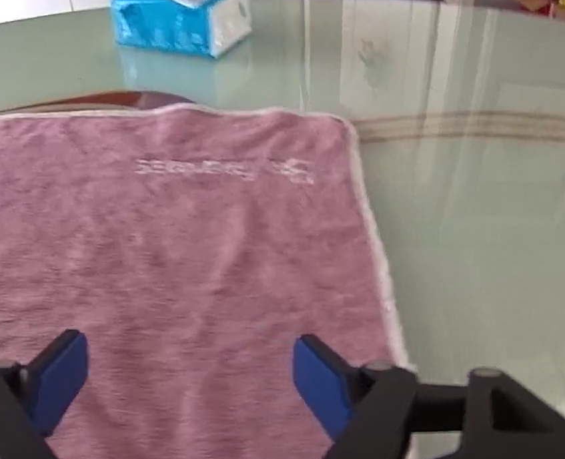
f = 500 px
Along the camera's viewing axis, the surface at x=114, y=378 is 23.2cm out.
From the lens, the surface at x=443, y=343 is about 25.9cm away.
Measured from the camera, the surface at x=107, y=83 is 48.1cm away.
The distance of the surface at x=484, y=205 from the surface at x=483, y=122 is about 11.7cm.
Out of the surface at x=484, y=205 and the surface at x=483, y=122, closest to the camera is the surface at x=484, y=205.
